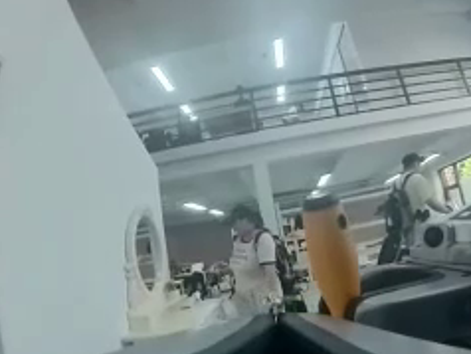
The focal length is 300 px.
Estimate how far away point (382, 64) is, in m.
4.935
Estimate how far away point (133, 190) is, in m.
2.512
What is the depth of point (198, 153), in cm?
493.6
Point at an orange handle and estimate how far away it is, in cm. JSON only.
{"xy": [327, 256], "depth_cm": 15.9}
